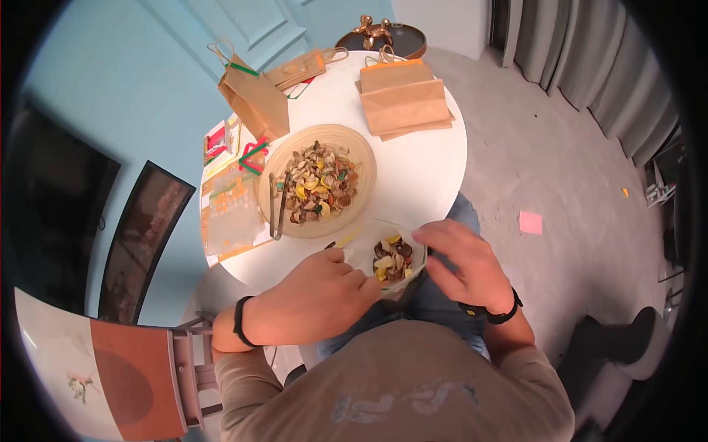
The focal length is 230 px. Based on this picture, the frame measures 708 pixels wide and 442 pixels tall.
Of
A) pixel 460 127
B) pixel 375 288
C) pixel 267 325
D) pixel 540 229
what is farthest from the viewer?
pixel 540 229

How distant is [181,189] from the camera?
0.941 meters

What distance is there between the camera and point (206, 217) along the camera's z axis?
65.3 cm

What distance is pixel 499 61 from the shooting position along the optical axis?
1227mm

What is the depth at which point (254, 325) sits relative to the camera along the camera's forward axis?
0.716ft

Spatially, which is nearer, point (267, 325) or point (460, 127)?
point (267, 325)

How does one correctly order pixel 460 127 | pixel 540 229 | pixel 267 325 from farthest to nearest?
1. pixel 540 229
2. pixel 460 127
3. pixel 267 325

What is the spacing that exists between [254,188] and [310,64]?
53.9 centimetres

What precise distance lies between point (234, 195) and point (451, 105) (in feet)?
2.201

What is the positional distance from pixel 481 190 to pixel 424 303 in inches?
28.94

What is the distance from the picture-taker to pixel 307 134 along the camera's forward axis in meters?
0.560

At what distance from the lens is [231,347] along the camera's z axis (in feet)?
0.996

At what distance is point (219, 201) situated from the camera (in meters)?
0.627

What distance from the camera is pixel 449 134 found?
1.615 feet

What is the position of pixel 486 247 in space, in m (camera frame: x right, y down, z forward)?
(0.159, 0.036, 0.219)

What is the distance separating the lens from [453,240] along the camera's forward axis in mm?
225

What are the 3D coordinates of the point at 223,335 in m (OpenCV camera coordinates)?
(-0.211, 0.209, 0.311)

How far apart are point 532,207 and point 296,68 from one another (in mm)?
1283

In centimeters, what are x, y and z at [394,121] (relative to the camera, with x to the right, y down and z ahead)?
(11.9, -23.1, 51.6)

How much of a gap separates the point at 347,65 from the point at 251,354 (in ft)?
2.930

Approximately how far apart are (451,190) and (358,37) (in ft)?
3.425

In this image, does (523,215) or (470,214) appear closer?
(470,214)

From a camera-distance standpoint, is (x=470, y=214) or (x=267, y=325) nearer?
(x=267, y=325)
